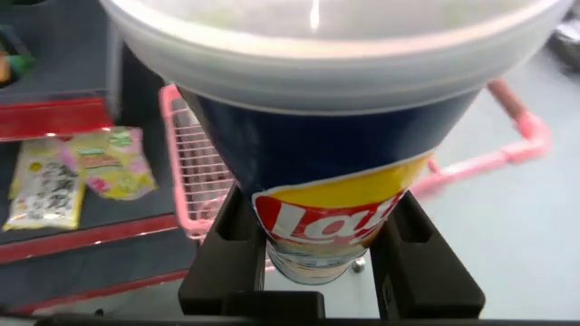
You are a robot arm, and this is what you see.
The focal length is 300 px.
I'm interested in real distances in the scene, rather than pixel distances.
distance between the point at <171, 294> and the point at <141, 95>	70.2 centimetres.
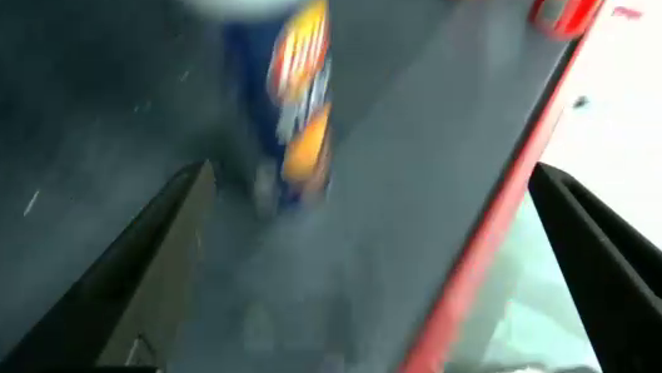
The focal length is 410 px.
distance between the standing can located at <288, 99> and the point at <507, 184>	22.3 centimetres.
